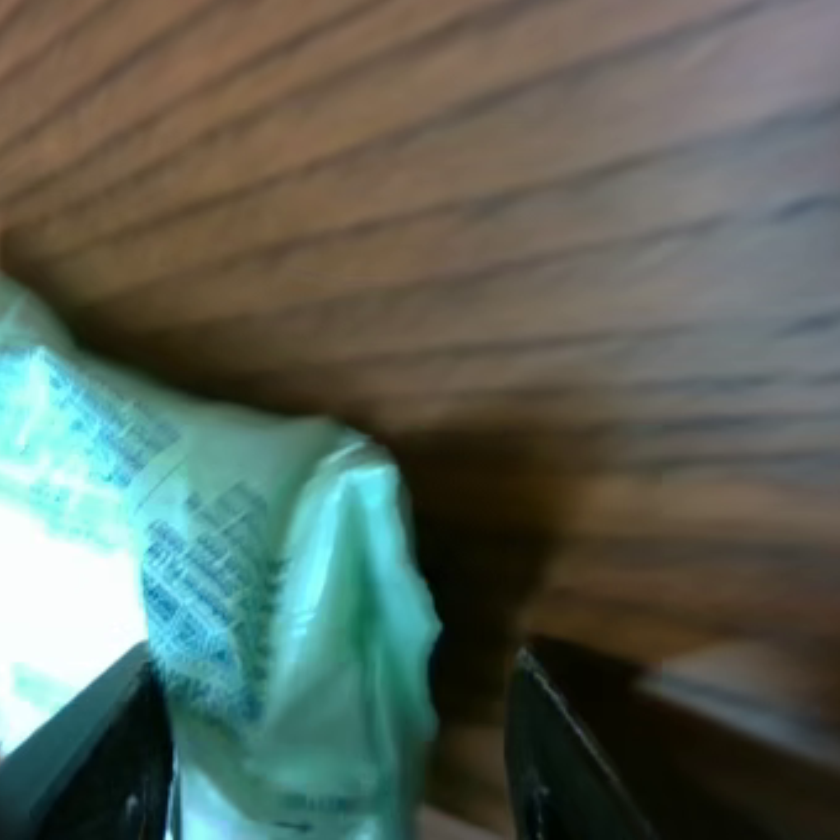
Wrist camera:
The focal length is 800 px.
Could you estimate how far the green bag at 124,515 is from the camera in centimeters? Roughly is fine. Around 10 centimeters.
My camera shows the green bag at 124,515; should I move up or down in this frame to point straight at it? Up.
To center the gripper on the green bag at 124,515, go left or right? Left.
